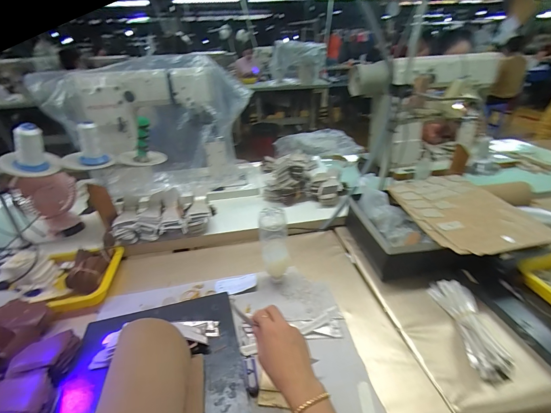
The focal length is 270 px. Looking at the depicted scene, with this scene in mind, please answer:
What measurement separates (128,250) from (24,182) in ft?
1.111

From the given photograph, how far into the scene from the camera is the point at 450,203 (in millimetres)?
732

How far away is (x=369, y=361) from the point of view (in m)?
0.500

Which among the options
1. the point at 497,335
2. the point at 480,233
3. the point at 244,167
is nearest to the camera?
the point at 497,335

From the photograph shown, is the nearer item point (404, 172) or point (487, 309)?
point (487, 309)

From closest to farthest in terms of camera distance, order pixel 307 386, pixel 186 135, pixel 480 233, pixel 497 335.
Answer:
pixel 307 386 → pixel 497 335 → pixel 480 233 → pixel 186 135

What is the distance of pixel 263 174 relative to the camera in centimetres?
115.9

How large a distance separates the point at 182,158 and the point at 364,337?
0.845m

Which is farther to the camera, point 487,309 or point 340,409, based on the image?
point 487,309

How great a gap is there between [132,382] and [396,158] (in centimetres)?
111.9

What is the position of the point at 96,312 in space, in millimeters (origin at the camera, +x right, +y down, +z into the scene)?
(-409, 243, 614)

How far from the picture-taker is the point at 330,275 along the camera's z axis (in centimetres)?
69.5

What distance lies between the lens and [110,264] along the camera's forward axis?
2.293 feet

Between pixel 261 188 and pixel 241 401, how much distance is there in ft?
2.175

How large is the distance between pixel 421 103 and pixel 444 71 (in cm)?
32.8

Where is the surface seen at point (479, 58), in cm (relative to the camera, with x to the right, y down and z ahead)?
(75.3, -54.8, 99.9)

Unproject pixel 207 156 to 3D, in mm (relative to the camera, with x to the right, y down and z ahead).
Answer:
(-259, -193, 1026)

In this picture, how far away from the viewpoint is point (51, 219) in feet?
2.667

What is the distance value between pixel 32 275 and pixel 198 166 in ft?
1.923

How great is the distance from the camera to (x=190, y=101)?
0.908 meters

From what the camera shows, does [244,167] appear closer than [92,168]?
No

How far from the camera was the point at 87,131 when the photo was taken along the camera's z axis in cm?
67.9

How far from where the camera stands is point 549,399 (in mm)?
462
